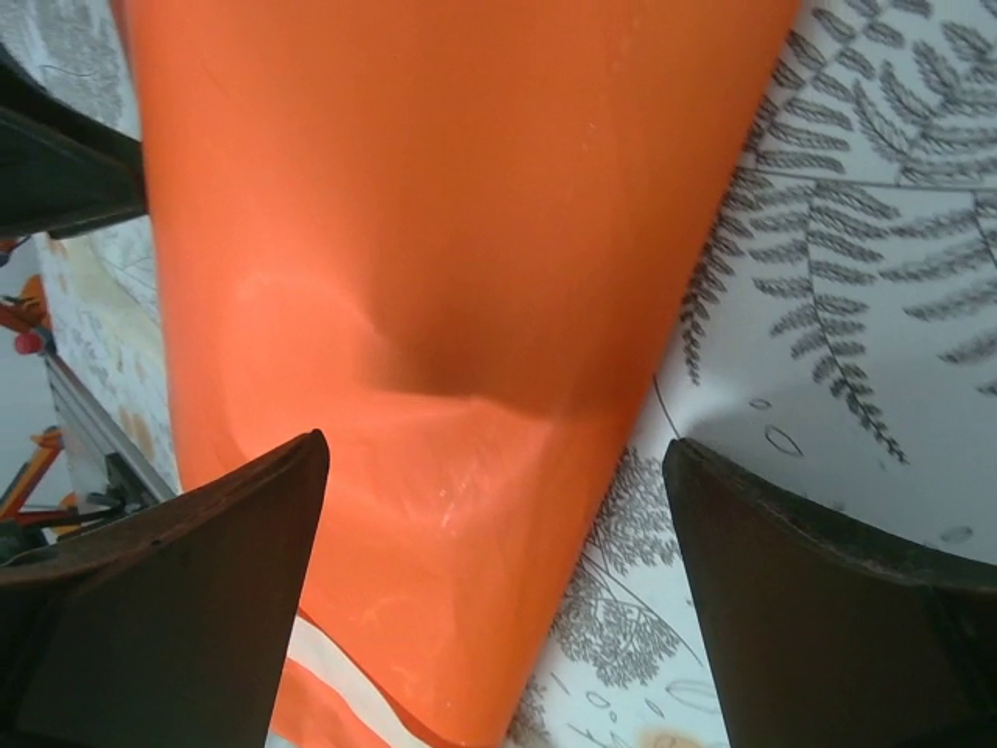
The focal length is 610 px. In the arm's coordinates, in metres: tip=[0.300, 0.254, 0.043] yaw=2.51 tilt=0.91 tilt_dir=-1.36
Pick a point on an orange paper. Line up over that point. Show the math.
Orange paper: pixel (514, 203)
Going straight down, the gripper lands at: (518, 439)
Offset right in the image ≈ -0.003 m
Offset up in the image ≈ 0.058 m
Image right, in the arm's axes = (cos(yaw), sin(yaw)) = (cos(2.51), sin(2.51)) = (-0.807, 0.590)
Image up, in the arm's axes = (-sin(yaw), cos(yaw)) = (-0.590, -0.807)
Move = offset right * image right + offset up * image up = -0.003 * (-0.807, 0.590) + 0.058 * (-0.590, -0.807) = (-0.032, -0.049) m
Target = tip + move = (0.300, 0.254) + (-0.032, -0.049) = (0.268, 0.205) m
Distance to move = sqrt((-0.032)^2 + (-0.049)^2) = 0.059 m
Lined up before moving (within 0.02 m)? 0.059 >= 0.02, so no
